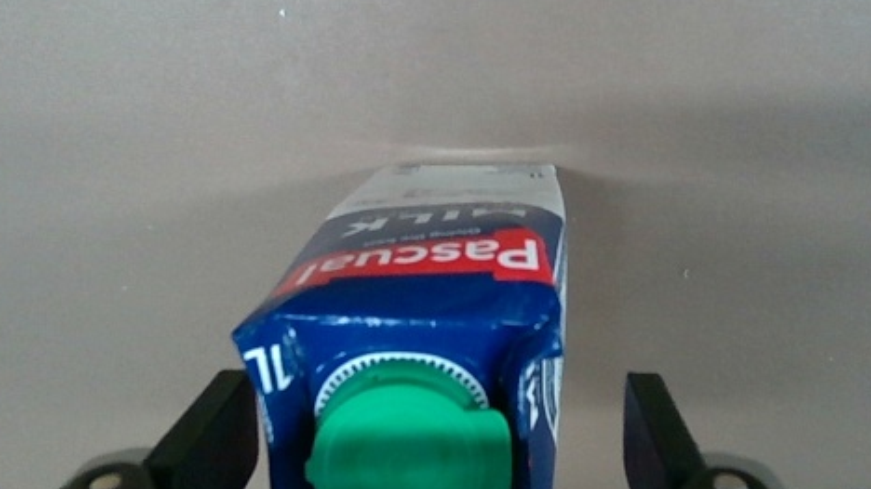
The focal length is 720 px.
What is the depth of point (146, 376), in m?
0.334
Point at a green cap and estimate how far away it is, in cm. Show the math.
Pixel: (410, 458)
Endpoints: (313, 451), (510, 451)
Size in the image = 510 − 313 = 197 px
Actual size ≈ 3.4 cm
Depth = focal length × actual size / size in the image = 720 × 3.4 / 197 = 12.4 cm
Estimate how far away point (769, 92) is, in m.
0.308
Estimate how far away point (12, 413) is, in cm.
33.9
